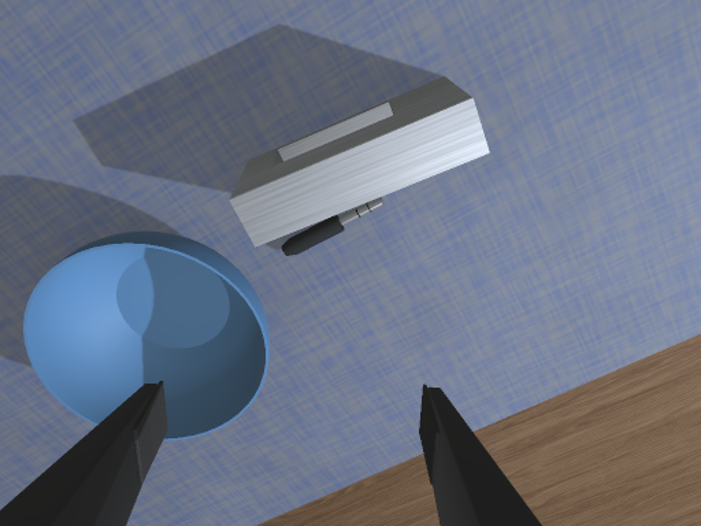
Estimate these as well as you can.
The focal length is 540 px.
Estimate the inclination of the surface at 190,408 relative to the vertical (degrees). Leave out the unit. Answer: 19
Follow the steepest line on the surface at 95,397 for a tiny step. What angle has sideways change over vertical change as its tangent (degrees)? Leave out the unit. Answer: 11
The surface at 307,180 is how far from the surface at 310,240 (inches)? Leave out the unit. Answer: 3.2
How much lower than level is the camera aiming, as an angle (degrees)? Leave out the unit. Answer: 63
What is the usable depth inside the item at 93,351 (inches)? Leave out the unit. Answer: 2.2
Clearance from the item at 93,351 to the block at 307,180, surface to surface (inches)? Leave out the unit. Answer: 1.2
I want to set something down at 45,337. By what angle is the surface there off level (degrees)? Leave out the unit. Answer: 79
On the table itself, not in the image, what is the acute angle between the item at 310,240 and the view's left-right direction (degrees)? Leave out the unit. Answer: 28
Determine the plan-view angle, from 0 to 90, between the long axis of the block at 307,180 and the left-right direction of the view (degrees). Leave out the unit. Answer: 23
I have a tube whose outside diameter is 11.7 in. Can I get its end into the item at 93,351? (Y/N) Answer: N
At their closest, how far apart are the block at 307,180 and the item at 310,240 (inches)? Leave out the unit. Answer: 0.9
